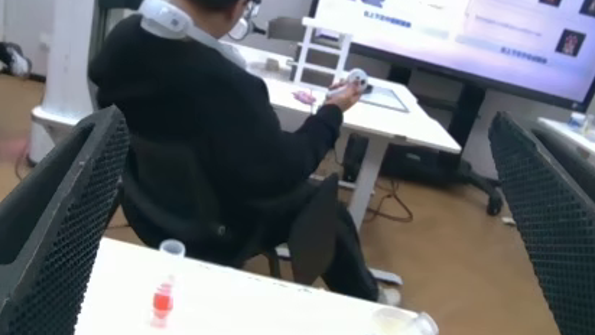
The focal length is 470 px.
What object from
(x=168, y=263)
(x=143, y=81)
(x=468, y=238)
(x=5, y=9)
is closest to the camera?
(x=168, y=263)

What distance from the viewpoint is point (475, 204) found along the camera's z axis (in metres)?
3.27

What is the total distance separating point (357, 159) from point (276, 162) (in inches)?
82.07

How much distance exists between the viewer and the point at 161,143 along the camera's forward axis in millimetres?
1073

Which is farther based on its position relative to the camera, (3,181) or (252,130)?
(3,181)

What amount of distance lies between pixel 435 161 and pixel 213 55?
2636mm

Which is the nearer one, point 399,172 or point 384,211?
point 384,211

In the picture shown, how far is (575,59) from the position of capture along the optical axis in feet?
9.83

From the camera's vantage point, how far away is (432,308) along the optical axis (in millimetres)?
2067

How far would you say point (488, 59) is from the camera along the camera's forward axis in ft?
9.94

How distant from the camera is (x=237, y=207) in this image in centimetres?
115.9

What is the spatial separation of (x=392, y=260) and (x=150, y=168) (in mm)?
1512

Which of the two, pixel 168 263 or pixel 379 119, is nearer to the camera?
pixel 168 263

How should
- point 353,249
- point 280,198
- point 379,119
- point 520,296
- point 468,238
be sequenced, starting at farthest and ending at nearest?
point 468,238 > point 520,296 > point 379,119 > point 353,249 > point 280,198

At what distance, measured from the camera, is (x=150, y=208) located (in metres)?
1.27

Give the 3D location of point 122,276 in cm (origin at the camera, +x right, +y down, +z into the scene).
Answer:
(-26.2, 16.2, 69.2)

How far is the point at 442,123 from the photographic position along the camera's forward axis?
10.920 feet

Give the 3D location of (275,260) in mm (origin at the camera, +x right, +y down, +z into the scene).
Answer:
(-71, 285, 1456)

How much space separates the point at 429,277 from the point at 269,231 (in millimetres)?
1296

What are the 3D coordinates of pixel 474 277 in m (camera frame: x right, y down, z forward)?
(0.869, 0.543, 2.381)

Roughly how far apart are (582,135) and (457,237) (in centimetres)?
89.2

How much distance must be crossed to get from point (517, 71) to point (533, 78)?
11.4 centimetres

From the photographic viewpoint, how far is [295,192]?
123.0 cm
